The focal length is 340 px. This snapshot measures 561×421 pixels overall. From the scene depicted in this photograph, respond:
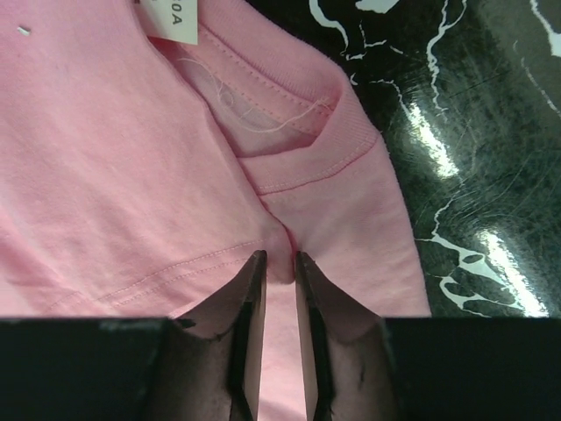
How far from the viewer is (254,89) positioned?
0.113 m

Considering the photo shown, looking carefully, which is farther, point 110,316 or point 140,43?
point 110,316

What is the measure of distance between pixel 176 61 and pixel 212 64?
12 mm

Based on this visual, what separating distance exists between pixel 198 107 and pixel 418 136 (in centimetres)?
7.5

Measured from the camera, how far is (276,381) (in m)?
0.231

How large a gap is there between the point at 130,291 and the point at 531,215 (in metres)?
0.181

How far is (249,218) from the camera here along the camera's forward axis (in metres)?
0.140

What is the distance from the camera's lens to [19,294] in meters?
0.189

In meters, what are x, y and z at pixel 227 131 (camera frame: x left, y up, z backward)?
(0.020, 0.030, -0.123)

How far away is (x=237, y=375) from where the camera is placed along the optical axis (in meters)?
0.058

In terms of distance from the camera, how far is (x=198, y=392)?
0.148 ft

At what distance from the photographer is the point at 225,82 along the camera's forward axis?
11.3 cm

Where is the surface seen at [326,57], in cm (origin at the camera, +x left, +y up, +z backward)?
(-1.3, 4.8, -10.5)

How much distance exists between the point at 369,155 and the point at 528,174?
0.180 ft

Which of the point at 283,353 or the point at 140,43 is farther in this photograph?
the point at 283,353

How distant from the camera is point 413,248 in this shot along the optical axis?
0.142 metres

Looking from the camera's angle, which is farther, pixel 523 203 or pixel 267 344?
pixel 267 344
